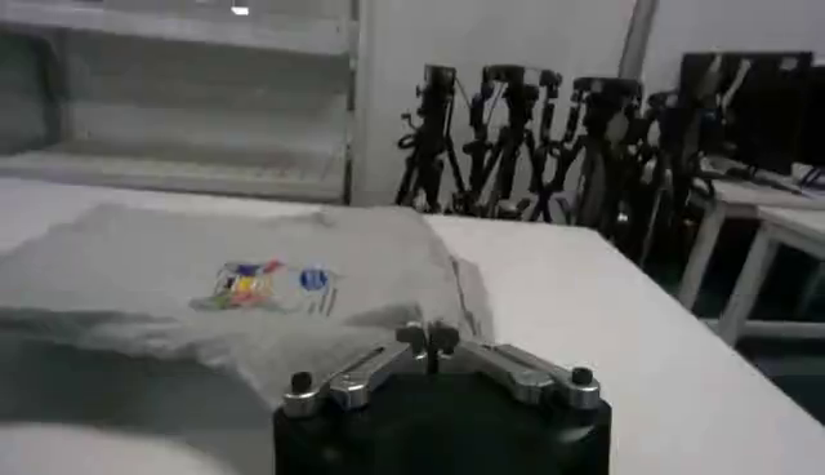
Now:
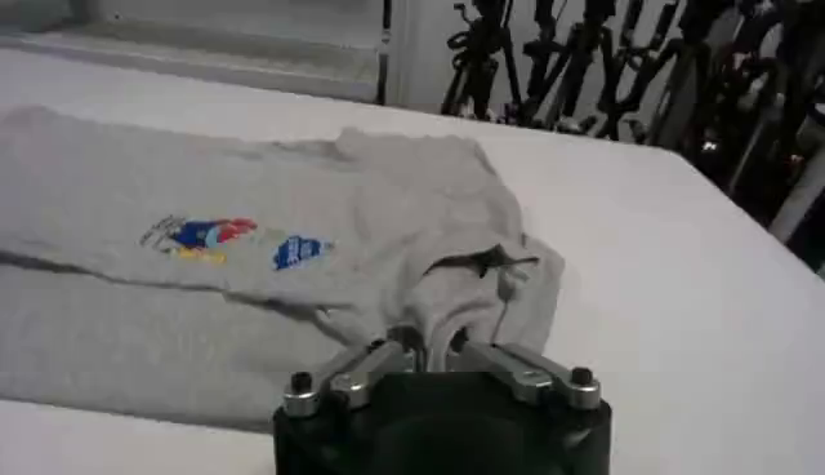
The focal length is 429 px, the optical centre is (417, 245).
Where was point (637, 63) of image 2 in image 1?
[556, 153]
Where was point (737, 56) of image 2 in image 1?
[630, 147]
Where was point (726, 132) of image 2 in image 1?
[633, 205]
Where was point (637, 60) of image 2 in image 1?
[556, 150]
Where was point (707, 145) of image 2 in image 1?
[620, 216]
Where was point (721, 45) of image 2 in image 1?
[617, 140]
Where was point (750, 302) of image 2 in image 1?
[652, 339]
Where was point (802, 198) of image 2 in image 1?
[701, 254]
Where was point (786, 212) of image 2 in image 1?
[692, 267]
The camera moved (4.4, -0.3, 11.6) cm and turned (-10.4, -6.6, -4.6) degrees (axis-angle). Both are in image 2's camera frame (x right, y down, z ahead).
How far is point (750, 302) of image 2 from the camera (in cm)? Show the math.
In image 1: (652, 339)
Lens distortion: small
Without the rotation = (652, 339) rotated by (10.4, 6.6, 4.6) degrees = (707, 285)
Shift in x = 707 - 750 = -43 px
Pixels from centre = 707 - 417 = 290 px
Depth = (focal length * move right - pixels from centre * move ahead) / shift = (429 * 4.4 - 290 * 11.6) / (-43) = (1887.6 - 3364) / (-43) = -1476.4 / (-43) = 34.3 cm
